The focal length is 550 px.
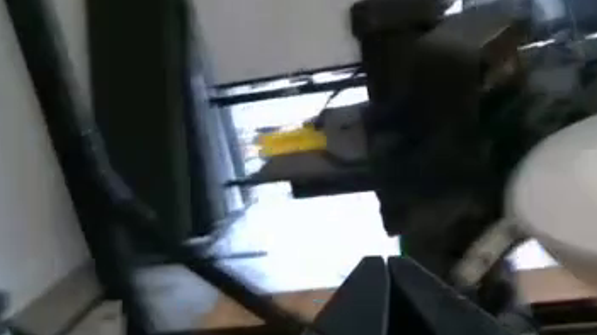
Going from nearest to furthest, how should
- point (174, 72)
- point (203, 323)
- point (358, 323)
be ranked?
point (358, 323) < point (203, 323) < point (174, 72)

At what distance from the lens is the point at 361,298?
8.3 cm

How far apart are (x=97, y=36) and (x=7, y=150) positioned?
733mm

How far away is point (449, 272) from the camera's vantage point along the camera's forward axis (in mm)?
224

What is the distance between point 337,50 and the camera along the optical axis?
2797 mm

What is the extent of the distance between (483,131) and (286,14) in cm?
266.7

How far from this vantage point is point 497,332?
0.070 m

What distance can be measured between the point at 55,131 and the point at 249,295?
0.262 m

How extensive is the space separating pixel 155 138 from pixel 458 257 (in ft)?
9.166

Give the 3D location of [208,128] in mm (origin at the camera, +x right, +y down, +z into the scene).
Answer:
(-490, -214, 3086)

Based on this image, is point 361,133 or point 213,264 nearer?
point 361,133

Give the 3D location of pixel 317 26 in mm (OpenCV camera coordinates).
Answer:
(100, -707, 2784)

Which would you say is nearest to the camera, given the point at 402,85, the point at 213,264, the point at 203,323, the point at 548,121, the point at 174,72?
the point at 548,121

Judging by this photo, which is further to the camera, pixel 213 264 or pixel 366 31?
pixel 213 264

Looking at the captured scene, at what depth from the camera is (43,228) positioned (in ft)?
9.815

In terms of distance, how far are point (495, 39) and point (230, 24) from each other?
2.788 m

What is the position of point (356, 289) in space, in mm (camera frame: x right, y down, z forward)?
(9, 19, 86)

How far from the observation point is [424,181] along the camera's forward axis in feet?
0.933

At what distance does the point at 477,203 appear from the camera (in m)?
0.249

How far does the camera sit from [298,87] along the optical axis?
9.669ft

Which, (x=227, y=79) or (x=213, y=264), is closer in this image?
(x=213, y=264)

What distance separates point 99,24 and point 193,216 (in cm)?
111.7

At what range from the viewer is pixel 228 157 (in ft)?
10.550
